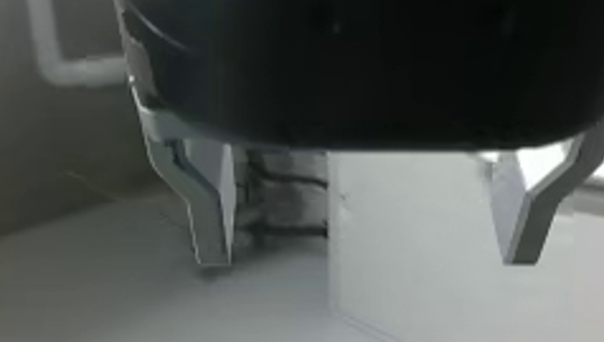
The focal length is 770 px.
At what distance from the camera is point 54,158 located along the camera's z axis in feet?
8.375

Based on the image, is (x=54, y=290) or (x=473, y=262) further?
(x=54, y=290)

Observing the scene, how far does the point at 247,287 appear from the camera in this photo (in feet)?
7.033

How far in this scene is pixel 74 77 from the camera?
5.689 feet

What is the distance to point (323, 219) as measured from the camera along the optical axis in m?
2.210

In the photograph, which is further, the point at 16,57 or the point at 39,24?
the point at 16,57

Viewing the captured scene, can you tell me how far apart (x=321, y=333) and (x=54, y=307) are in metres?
0.733

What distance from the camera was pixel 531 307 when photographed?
4.982 ft

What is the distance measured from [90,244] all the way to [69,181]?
0.963 ft

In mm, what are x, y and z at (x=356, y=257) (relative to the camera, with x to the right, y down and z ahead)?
(132, 208, 1852)

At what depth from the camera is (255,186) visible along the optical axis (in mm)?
2243

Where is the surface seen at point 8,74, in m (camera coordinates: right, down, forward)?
(-0.892, -0.293, 2.374)

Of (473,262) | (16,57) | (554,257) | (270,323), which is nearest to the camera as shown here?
(554,257)

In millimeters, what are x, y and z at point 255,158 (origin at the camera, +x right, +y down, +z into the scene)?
(-135, -36, 2213)

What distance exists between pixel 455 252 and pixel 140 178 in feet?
4.956

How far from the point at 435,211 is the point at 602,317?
0.394 meters

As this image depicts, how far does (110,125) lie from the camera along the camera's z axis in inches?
105.26

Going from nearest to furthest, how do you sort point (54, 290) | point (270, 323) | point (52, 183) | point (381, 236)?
1. point (381, 236)
2. point (270, 323)
3. point (54, 290)
4. point (52, 183)

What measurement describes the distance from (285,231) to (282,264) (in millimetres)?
98

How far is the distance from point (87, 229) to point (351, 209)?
3.610 ft

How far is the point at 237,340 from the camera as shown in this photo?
6.209ft

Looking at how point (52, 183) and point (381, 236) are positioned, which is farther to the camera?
point (52, 183)

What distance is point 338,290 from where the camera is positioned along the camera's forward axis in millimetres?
1934
